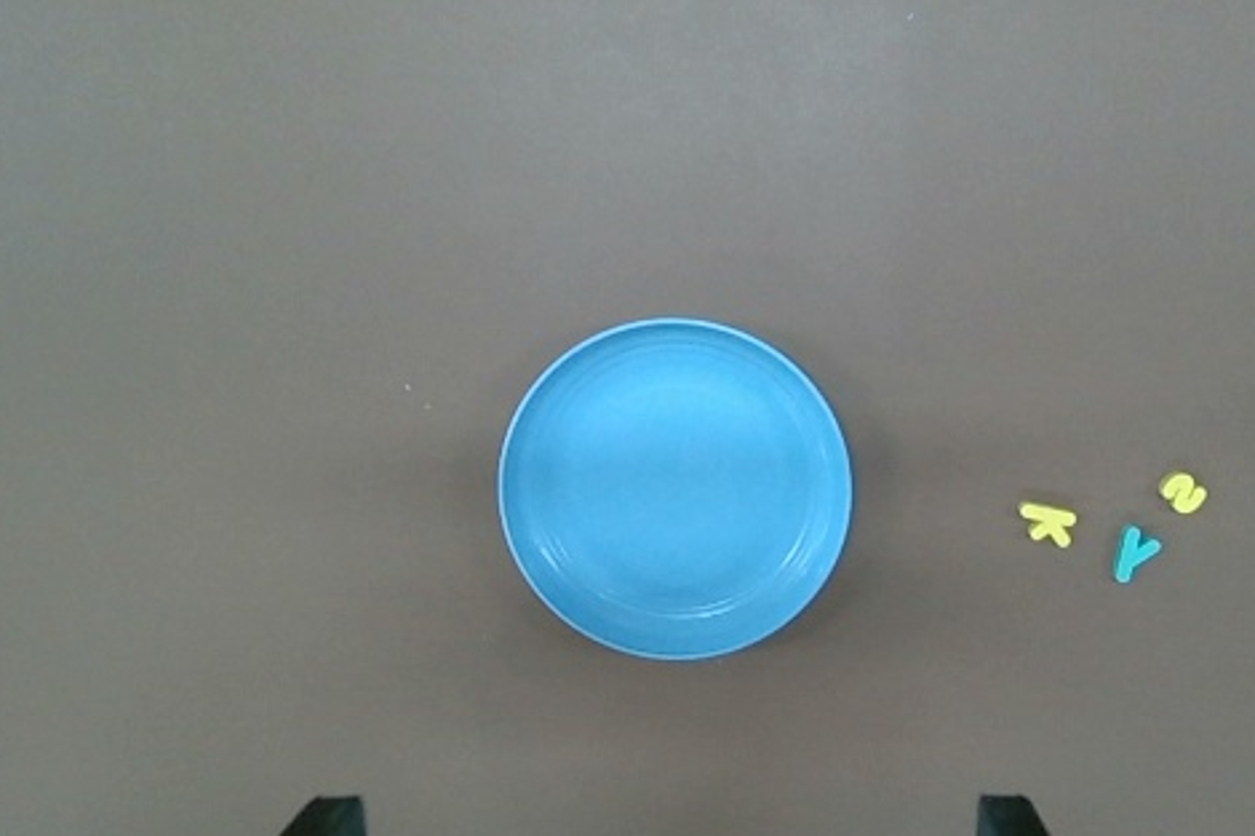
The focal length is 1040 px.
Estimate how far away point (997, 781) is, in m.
0.649
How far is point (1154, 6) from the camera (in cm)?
55.5
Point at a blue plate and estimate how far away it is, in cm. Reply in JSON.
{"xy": [674, 458], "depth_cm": 60.0}
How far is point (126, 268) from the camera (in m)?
0.579
